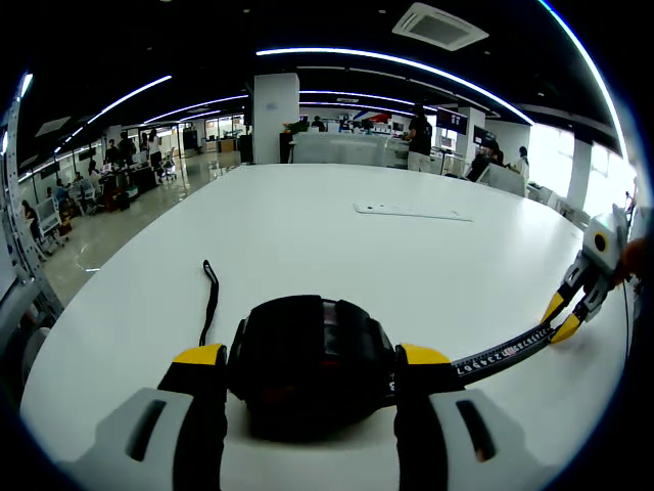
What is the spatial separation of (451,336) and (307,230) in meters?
0.253

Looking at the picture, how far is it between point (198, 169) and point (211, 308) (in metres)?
5.375

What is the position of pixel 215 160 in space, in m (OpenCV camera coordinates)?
(-2.624, -2.197, 4.637)

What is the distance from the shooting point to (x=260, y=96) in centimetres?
410.4

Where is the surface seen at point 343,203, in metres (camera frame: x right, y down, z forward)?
(0.052, -0.097, 0.461)

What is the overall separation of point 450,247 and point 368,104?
6262 millimetres

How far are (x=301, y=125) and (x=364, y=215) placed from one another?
10.888ft

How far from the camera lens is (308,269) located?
0.254 metres

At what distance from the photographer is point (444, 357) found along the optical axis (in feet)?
0.266

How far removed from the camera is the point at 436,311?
0.633 ft

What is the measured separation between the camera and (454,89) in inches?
139.00

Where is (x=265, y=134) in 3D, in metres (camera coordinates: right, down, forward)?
(-1.300, -2.693, 4.518)

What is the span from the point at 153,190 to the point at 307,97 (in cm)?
456.8

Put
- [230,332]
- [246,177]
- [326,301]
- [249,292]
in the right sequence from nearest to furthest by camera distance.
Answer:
1. [326,301]
2. [230,332]
3. [249,292]
4. [246,177]

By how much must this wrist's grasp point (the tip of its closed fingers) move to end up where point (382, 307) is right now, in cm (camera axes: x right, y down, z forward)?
(5.9, 0.1, 8.7)

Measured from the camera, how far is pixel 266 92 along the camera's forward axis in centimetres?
407.4

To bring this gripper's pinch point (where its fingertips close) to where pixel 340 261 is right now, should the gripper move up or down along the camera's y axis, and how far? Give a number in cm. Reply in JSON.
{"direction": "up", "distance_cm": 4.2}

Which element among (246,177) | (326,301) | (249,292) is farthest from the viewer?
(246,177)

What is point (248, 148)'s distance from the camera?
15.442 ft

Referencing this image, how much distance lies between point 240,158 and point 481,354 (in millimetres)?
5603

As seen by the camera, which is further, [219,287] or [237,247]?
[237,247]

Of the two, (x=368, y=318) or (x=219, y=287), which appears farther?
(x=219, y=287)

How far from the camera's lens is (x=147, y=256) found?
0.860 feet

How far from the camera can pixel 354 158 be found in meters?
0.982

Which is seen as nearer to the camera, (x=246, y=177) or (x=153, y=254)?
(x=153, y=254)

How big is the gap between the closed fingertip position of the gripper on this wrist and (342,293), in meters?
0.107

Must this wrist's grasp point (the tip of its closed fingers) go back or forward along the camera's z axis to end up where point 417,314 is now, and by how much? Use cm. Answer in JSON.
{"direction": "forward", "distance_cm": 7.6}
